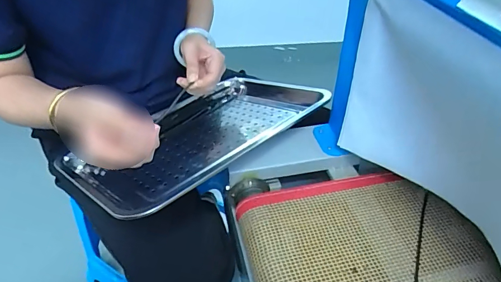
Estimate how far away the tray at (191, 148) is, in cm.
62.5
